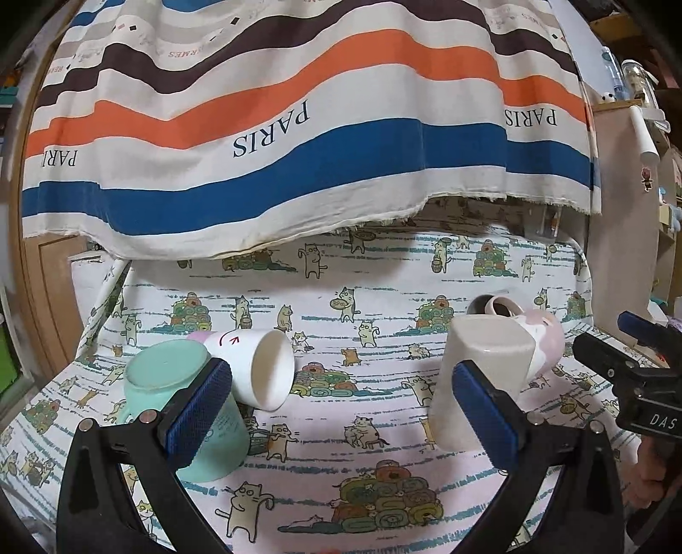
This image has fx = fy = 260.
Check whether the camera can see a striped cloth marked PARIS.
Yes

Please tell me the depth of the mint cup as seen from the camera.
Roughly 0.130 m

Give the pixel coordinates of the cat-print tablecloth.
(341,434)

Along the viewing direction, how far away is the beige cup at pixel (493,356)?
Roughly 0.148 m

